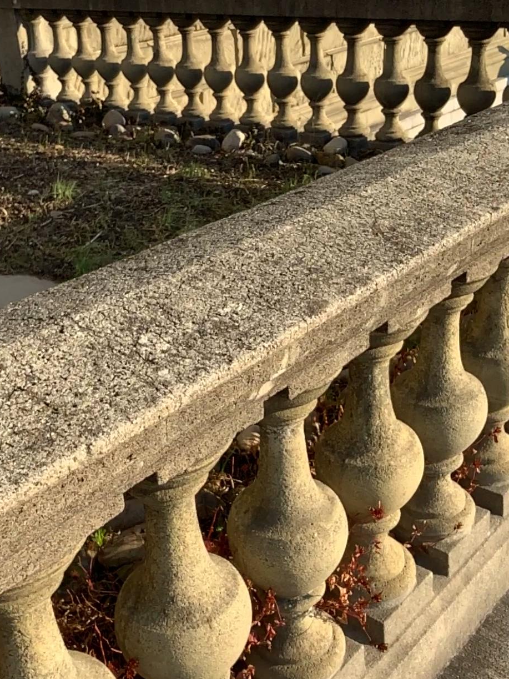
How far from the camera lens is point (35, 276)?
333 cm

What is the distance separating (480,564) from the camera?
1.97 meters

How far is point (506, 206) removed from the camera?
1.42 metres

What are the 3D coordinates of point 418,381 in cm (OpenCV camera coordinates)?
(34, 9, 184)

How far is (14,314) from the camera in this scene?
1011mm

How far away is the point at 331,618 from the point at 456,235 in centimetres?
79

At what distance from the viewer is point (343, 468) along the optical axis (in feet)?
5.22

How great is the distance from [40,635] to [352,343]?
573 millimetres

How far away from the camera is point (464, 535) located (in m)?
1.91

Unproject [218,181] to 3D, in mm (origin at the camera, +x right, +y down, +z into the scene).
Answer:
(-167, -744, 4202)

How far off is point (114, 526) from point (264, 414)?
349 millimetres

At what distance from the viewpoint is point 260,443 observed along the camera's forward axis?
4.59 ft

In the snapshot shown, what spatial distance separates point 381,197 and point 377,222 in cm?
8

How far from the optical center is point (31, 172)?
458 cm

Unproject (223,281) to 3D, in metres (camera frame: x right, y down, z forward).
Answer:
(-0.04, -0.07, 1.11)

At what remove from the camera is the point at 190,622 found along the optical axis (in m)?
1.24
